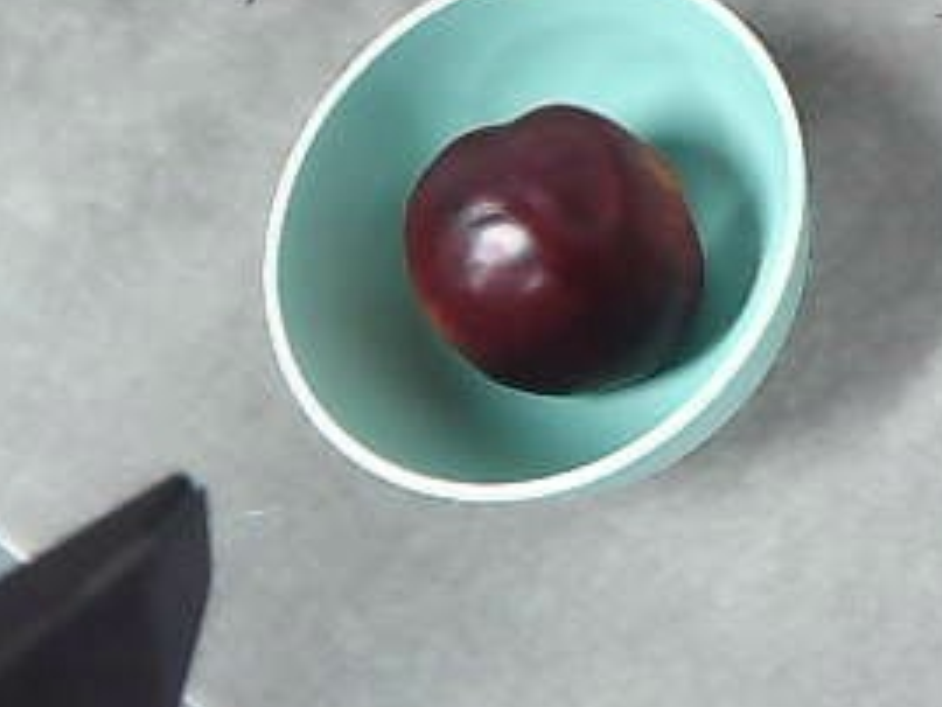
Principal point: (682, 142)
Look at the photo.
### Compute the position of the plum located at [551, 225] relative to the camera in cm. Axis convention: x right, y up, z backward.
(-2.6, -1.7, -31.1)

